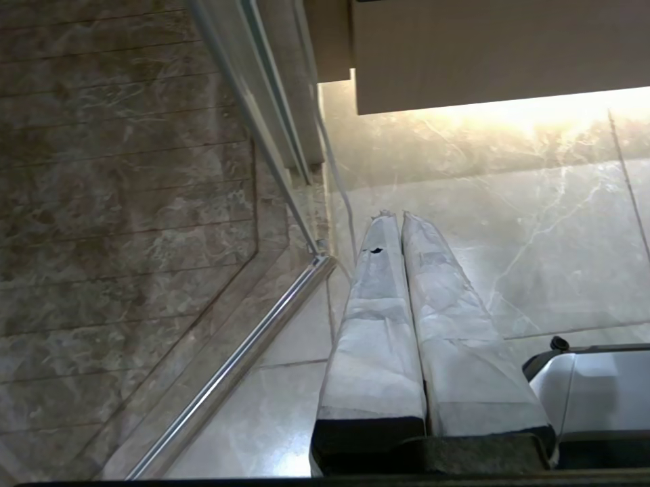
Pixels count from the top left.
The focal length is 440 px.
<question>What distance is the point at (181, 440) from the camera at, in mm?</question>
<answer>666 millimetres</answer>
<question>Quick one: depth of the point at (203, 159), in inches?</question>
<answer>32.0 inches</answer>
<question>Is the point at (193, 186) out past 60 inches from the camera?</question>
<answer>Nope</answer>
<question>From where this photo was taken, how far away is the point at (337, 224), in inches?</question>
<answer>30.3 inches</answer>
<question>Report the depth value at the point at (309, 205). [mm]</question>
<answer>755 millimetres</answer>
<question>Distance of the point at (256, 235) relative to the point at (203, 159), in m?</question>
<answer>0.180 metres</answer>
